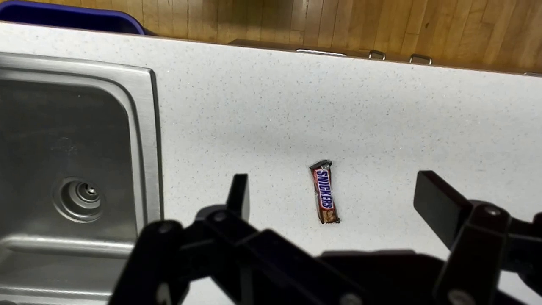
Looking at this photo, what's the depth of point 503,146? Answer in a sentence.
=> In camera coordinates, point 503,146 has a depth of 508 millimeters.
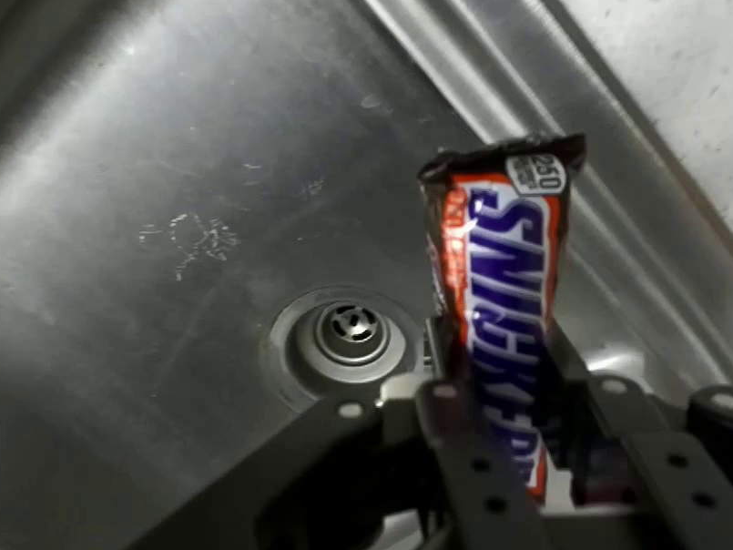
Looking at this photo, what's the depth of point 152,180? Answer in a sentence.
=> In camera coordinates, point 152,180 has a depth of 409 millimeters.
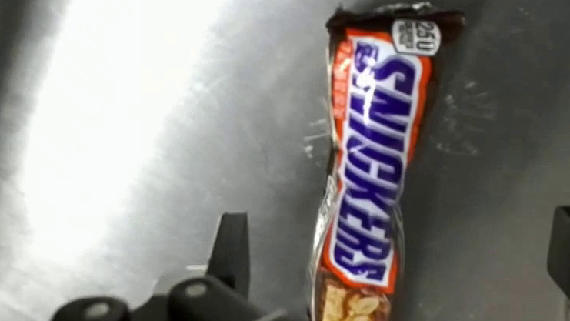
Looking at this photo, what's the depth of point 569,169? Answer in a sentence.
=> In camera coordinates, point 569,169 has a depth of 177 millimeters.
